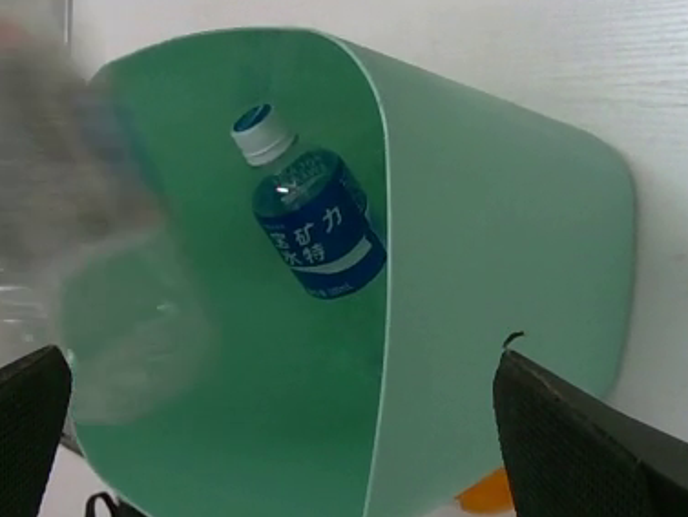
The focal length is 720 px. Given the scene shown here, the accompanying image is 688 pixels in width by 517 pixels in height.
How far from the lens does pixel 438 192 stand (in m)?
0.241

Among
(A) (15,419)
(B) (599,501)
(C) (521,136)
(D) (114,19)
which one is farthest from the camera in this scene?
(D) (114,19)

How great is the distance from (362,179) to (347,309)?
103 millimetres

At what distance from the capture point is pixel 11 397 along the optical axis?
0.388ft

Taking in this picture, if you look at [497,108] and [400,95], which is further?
[497,108]

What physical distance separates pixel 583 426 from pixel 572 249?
251mm

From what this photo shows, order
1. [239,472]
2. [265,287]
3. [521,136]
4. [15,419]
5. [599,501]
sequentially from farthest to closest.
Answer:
[265,287] > [239,472] > [521,136] > [15,419] > [599,501]

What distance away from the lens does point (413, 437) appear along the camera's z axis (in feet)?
0.799

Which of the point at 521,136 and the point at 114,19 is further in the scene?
the point at 114,19

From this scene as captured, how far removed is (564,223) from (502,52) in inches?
7.48

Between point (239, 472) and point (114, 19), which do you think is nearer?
point (239, 472)

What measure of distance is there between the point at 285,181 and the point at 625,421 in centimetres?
31.7

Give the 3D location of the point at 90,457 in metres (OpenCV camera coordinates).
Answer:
(-0.126, 0.099, 0.346)

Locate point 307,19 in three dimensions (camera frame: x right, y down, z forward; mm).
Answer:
(-30, -195, 588)

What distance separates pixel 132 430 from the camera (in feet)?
1.205

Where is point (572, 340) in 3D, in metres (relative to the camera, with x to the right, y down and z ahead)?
(0.111, 0.040, 0.353)

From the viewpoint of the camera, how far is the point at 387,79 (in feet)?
0.768

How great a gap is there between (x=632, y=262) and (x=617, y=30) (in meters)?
0.137

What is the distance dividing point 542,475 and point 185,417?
0.989 feet

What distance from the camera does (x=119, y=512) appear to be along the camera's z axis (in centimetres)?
78.2

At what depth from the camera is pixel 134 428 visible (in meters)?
0.369

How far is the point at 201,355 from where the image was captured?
0.407 meters

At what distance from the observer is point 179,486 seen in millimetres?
336
